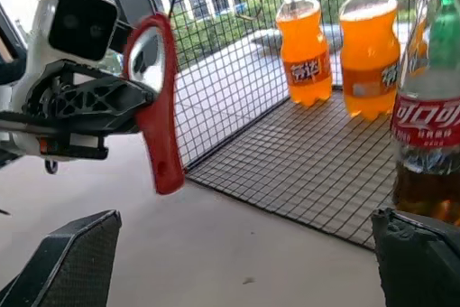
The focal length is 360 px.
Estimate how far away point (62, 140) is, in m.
0.233
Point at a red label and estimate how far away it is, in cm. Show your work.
Position in the image: (421, 123)
Edge pixels: (437, 100), (440, 146)
Span in pixels = √((440 − 437)² + (146 − 100)²) = 46 px
True span ≈ 2.9 cm
Distance = focal length × true span / span in pixels = 360 × 2.9 / 46 = 22.7 cm
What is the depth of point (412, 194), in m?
0.258
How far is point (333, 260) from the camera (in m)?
0.272
